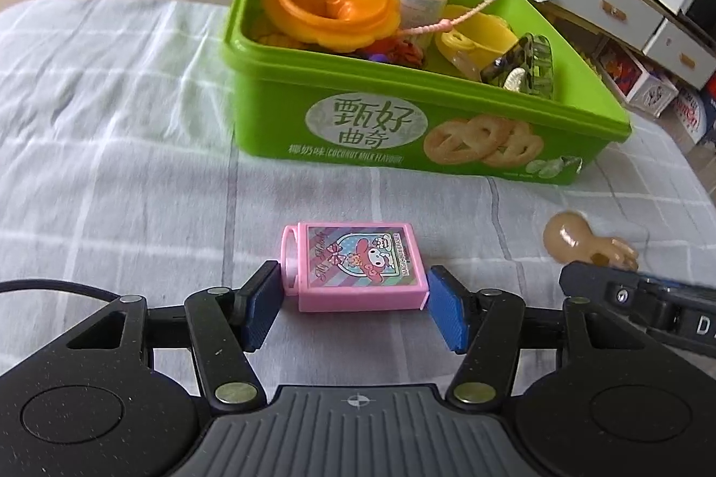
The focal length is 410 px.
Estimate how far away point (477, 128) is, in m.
0.203
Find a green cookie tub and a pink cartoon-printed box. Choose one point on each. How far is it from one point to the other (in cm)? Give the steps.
Green cookie tub: pixel (413, 134), depth ~ 20.2 cm
Pink cartoon-printed box: pixel (356, 267), depth ~ 15.1 cm
Difference across the image ~ 6.3 cm
Depth difference = 20.2 - 15.1 = 5.1 cm
Distance = sqrt(difference across the image**2 + depth difference**2) = sqrt(6.3**2 + 5.1**2) = 8.1 cm
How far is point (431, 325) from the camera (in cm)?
16.8
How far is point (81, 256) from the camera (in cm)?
14.1
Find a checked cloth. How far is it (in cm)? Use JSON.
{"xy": [89, 140], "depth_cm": 17.5}
